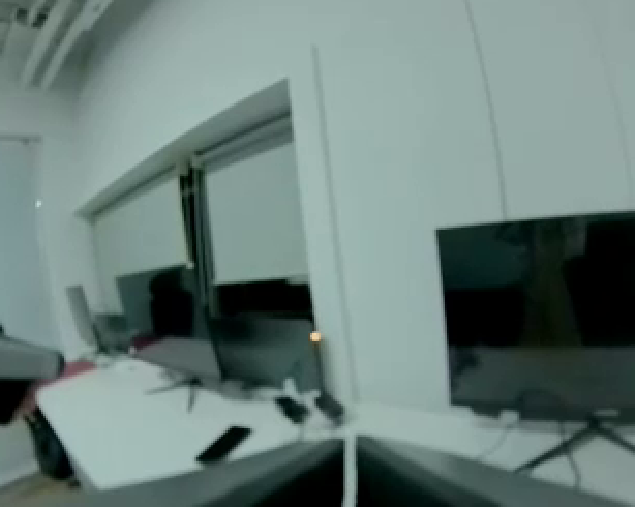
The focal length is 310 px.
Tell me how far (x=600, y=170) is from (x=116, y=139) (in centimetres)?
227.1

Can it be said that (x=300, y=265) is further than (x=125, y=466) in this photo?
Yes

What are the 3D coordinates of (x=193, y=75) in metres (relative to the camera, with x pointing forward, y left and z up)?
(1.271, 0.556, 0.792)

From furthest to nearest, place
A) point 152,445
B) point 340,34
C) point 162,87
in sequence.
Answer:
point 162,87
point 340,34
point 152,445

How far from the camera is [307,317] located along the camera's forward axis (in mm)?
1204

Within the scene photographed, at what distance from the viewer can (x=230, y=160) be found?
1.41 meters

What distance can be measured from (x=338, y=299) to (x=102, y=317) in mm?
1811

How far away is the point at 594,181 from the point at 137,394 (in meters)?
1.62

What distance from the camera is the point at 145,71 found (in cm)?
152.2

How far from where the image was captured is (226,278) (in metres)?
1.47

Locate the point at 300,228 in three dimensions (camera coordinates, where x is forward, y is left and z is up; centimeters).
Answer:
(120.2, 6.4, 9.6)

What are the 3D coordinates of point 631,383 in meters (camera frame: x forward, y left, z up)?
(0.349, -0.535, -0.213)

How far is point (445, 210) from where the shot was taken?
2.422 feet

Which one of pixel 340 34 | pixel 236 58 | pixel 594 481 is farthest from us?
pixel 236 58

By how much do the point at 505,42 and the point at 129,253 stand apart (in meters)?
2.25

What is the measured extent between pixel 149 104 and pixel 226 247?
88.2cm

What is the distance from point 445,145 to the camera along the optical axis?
0.73m

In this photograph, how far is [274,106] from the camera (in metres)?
1.14

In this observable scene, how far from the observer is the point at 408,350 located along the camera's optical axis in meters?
0.81

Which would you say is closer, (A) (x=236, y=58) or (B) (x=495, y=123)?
(B) (x=495, y=123)

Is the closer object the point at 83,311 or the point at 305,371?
the point at 305,371

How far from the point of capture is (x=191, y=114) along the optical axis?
4.201ft

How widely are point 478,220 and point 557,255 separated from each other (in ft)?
0.96
